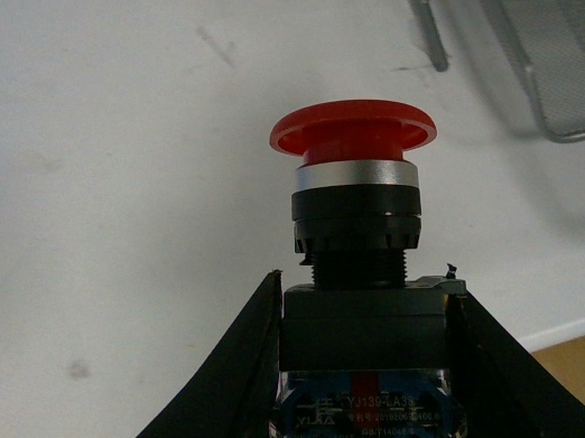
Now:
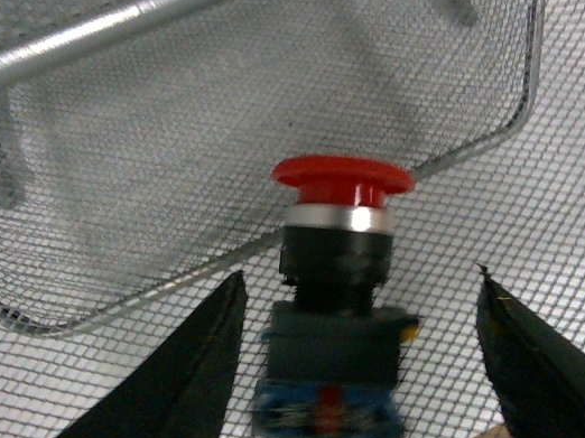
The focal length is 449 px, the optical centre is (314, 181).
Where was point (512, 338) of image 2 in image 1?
on the gripper
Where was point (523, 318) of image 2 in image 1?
on the gripper
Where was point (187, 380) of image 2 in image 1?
on the gripper
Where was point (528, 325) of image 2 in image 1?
on the gripper
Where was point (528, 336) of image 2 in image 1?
on the gripper
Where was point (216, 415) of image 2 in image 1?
on the gripper
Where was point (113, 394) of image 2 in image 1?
on the gripper
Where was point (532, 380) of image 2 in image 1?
on the gripper
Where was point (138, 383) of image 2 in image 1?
on the gripper
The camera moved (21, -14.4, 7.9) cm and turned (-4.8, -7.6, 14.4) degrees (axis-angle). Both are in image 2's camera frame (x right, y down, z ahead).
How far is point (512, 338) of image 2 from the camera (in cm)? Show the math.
In image 1: it moves with the camera, so can't triangulate
Depth by eye ~ 8.4 cm
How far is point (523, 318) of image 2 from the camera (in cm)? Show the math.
In image 1: it moves with the camera, so can't triangulate
Depth by eye ~ 8.5 cm
